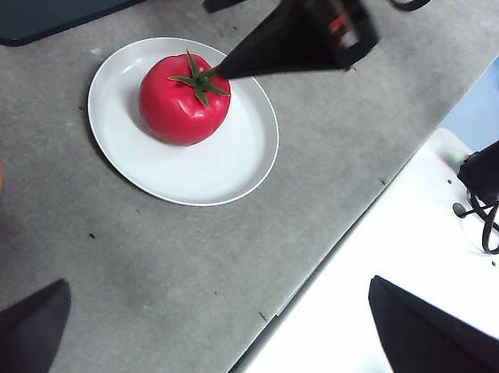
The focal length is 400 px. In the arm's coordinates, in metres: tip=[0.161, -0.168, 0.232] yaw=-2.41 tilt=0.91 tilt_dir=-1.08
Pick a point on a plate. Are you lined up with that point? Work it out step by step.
Plate: pixel (213, 172)
Where the gripper would land if it went straight down: (141, 367)
Offset right in the image ≈ 0.050 m
Offset up in the image ≈ 0.173 m
Image right, in the arm's axes = (cos(yaw), sin(yaw)) = (cos(-2.41), sin(-2.41)) = (-0.744, -0.668)
Image up, in the arm's axes = (-sin(yaw), cos(yaw)) = (0.668, -0.744)
Move = offset right × image right + offset up × image up = 0.050 × (-0.744, -0.668) + 0.173 × (0.668, -0.744) = (0.078, -0.162) m
Goal = tip + move = (0.161, -0.168) + (0.078, -0.162) = (0.239, -0.330) m
Distance to move = √(0.078² + (-0.162)²) = 0.180 m
Lined up (within 0.02 m)? 0.180 ≥ 0.02, so no
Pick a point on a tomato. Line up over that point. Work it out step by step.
Tomato: pixel (183, 98)
Where the gripper would land if it went straight down: (141, 367)
Offset right in the image ≈ 0.007 m
Offset up in the image ≈ 0.199 m
Image right, in the arm's axes = (cos(yaw), sin(yaw)) = (cos(-2.41), sin(-2.41)) = (-0.744, -0.668)
Image up, in the arm's axes = (-sin(yaw), cos(yaw)) = (0.668, -0.744)
Move = offset right × image right + offset up × image up = 0.007 × (-0.744, -0.668) + 0.199 × (0.668, -0.744) = (0.128, -0.153) m
Goal = tip + move = (0.161, -0.168) + (0.128, -0.153) = (0.289, -0.321) m
Distance to move = √(0.128² + (-0.153)²) = 0.199 m
Lined up before moving (within 0.02 m)? 0.199 ≥ 0.02, so no
